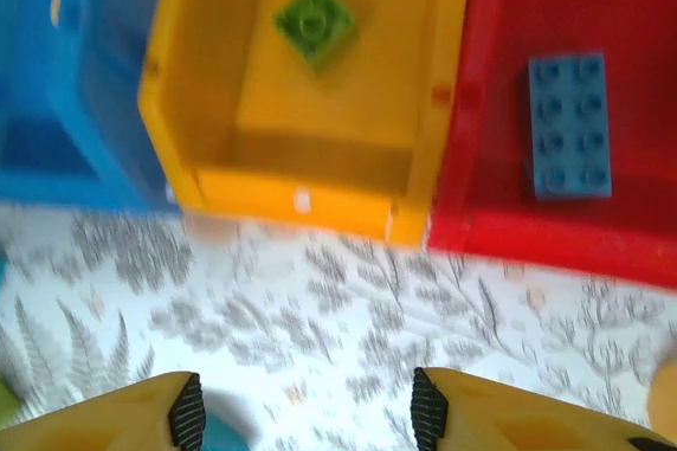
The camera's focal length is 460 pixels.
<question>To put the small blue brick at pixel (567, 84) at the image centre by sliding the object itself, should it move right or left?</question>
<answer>left</answer>
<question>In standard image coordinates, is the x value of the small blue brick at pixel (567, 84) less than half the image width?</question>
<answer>no</answer>
